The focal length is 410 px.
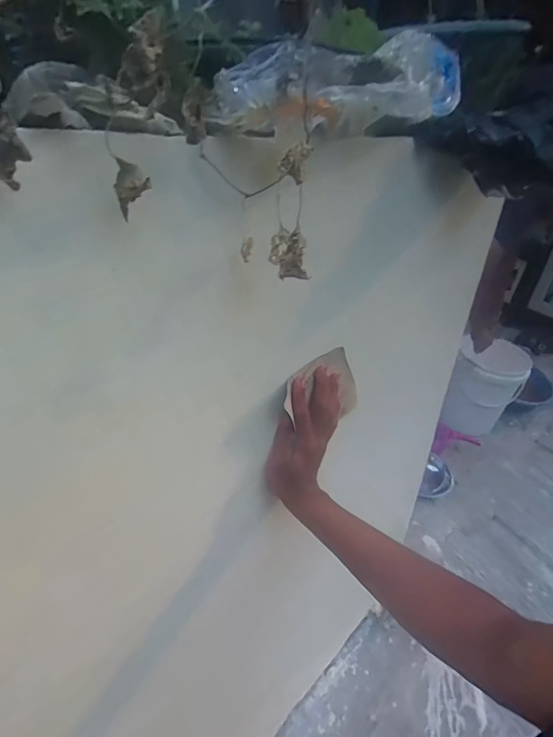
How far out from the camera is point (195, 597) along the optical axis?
1.642ft

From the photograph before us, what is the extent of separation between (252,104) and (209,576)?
0.496 m

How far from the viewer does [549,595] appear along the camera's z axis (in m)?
1.379

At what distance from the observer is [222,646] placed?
50.8 cm

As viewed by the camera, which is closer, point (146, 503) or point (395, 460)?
point (146, 503)

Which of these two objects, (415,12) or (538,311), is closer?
(415,12)

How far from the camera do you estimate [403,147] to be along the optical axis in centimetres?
44.7

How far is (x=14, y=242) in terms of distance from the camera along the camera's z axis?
245mm

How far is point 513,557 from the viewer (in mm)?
1459

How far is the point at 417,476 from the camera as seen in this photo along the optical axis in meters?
1.001

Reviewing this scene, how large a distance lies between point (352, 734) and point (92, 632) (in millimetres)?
1029

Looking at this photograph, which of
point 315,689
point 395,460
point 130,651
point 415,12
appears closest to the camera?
point 130,651

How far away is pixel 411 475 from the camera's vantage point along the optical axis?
99.9cm

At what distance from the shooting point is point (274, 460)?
490 millimetres

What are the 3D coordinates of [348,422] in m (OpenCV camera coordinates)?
(0.180, 0.136, 1.029)

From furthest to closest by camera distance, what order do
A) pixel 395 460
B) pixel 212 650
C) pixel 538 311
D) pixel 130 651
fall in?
1. pixel 538 311
2. pixel 395 460
3. pixel 212 650
4. pixel 130 651

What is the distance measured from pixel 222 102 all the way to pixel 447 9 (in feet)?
1.609

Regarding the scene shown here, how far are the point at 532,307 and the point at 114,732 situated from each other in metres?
2.754

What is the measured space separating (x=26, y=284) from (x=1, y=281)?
0.013 m

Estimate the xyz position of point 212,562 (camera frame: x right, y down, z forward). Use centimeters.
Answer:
(-7.9, 24.0, 50.9)

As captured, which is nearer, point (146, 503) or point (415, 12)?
point (146, 503)

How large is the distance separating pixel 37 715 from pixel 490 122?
2.464 ft

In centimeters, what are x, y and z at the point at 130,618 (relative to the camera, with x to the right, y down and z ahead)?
(-16.4, 28.0, 46.1)
